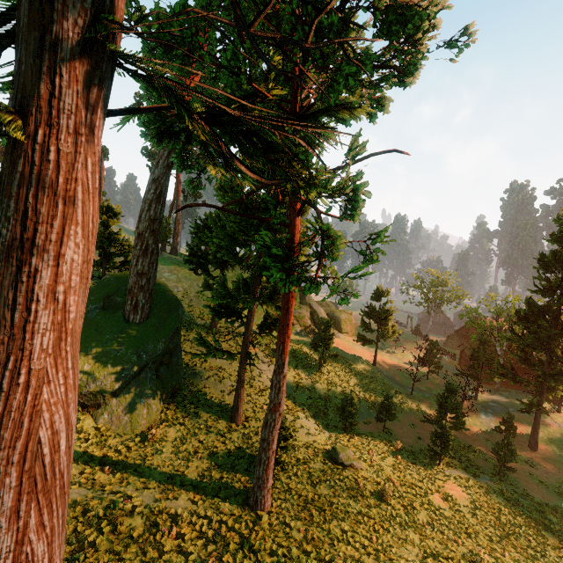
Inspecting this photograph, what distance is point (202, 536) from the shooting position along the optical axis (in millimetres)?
9977

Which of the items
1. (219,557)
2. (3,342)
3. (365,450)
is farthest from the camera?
(365,450)

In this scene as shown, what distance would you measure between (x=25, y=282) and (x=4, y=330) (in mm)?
745

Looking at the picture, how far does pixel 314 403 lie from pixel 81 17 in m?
28.3

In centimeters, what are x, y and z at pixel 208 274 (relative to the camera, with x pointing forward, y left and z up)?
(2997, 773, 80)

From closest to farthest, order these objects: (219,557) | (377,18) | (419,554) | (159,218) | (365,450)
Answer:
(377,18), (219,557), (419,554), (159,218), (365,450)

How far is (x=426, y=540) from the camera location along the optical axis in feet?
46.1

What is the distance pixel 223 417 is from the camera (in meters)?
18.8

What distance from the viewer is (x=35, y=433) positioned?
439cm

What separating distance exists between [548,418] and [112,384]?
4734 centimetres

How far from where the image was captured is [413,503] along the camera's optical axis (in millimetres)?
16469

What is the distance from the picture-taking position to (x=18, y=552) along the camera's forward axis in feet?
14.3

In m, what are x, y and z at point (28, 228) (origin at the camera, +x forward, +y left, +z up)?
(4.16, 3.74, 0.79)

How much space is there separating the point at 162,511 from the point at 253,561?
12.4 ft

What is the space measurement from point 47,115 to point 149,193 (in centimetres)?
1459

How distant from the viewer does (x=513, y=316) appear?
38031 mm

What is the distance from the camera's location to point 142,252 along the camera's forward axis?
57.7ft

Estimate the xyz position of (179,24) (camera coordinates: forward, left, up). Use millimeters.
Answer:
(6551, 2385, 5988)

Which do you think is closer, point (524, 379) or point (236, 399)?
point (236, 399)

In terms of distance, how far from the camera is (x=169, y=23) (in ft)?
25.5

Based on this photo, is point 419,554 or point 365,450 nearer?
point 419,554

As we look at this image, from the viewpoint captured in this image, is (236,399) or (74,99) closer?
(74,99)

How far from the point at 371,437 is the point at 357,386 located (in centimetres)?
876
